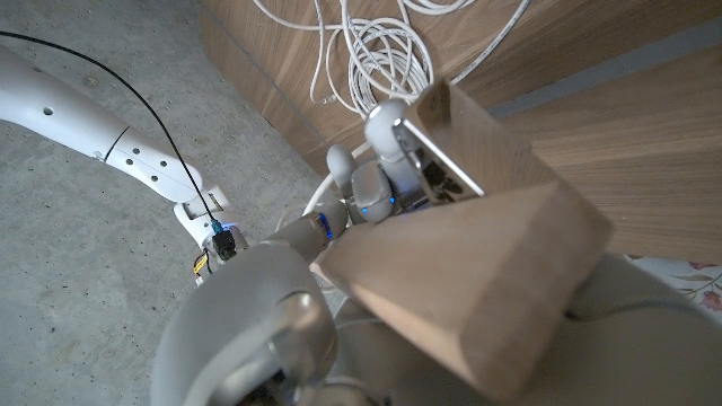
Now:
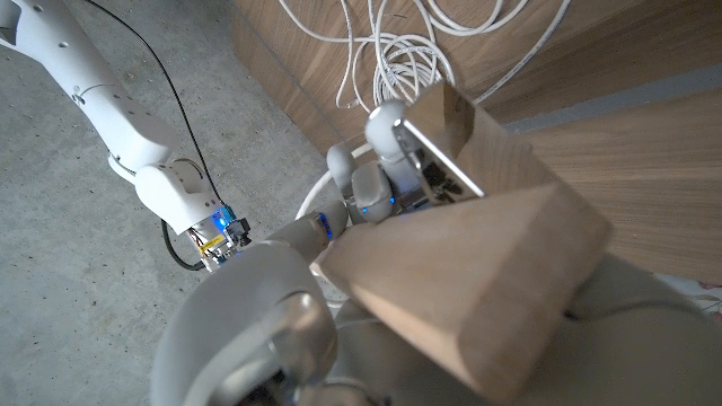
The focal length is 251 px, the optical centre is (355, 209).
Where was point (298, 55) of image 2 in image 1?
[270, 52]
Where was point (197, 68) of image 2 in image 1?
[166, 71]
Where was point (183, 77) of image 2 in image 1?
[150, 81]
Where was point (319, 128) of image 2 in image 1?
[298, 129]
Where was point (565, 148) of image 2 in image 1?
[549, 130]
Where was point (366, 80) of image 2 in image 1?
[341, 73]
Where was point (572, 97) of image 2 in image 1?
[553, 73]
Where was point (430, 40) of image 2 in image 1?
[404, 22]
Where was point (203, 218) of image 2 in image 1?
moved
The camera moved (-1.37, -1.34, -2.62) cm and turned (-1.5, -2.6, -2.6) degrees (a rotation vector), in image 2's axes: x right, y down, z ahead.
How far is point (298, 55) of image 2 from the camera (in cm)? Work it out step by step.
Match in image 1: (270, 52)
Lens distortion: small, but non-square pixels can throw off triangulation
Estimated depth ≈ 54.9 cm
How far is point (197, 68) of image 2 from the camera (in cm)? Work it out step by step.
Match in image 1: (166, 71)
Lens distortion: small, but non-square pixels can throw off triangulation
Estimated depth ≈ 74.2 cm
